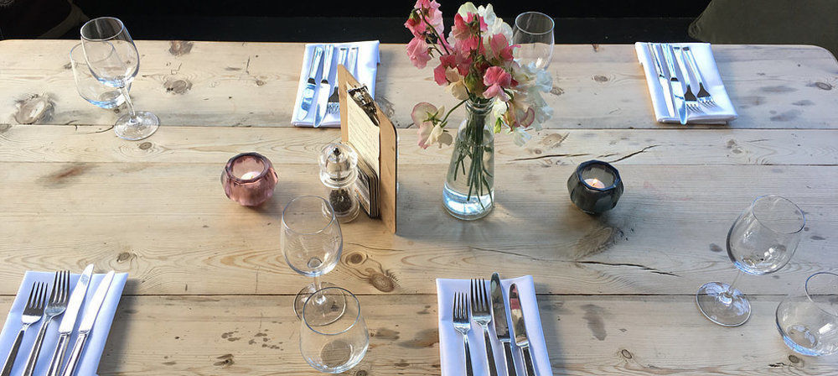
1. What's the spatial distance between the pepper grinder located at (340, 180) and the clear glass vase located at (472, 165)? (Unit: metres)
0.175 meters
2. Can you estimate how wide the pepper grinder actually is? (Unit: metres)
0.049 meters
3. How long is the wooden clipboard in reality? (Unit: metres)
0.224 meters
